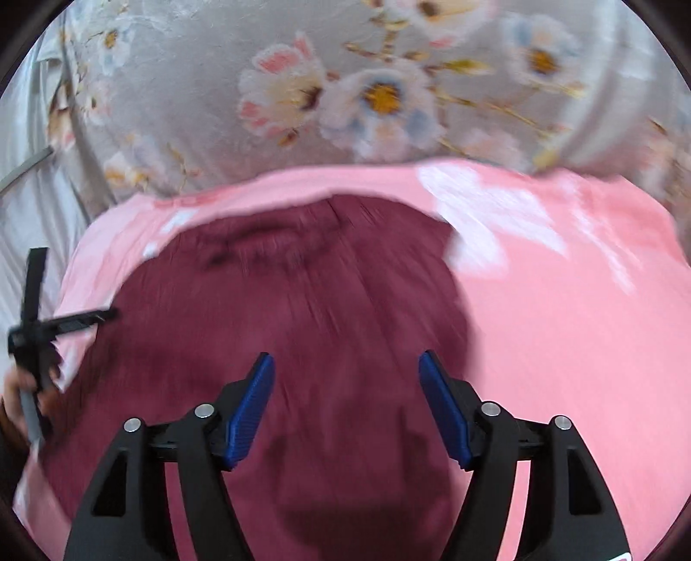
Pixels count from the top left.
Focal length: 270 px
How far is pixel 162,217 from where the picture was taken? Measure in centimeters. 55.6 cm.
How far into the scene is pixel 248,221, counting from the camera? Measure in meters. 0.416 m.
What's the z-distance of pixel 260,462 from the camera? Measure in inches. 6.4 in.
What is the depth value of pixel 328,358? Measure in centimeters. 21.6 cm.
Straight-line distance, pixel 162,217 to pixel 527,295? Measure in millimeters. 763 mm.
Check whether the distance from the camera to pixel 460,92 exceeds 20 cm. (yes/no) Yes.
